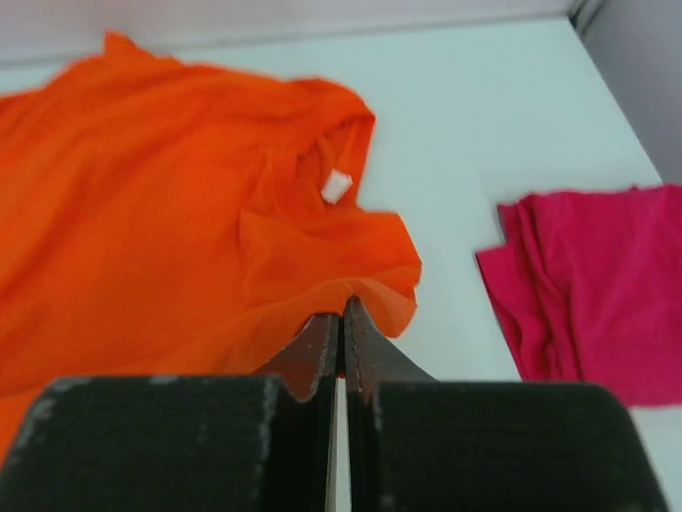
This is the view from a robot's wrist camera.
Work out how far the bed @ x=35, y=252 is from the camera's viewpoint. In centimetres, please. Not visible
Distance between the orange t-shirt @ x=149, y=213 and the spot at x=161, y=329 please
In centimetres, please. 10.0 cm
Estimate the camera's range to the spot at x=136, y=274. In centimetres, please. 33.2 cm
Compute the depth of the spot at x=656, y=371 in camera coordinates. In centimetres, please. 32.4 cm
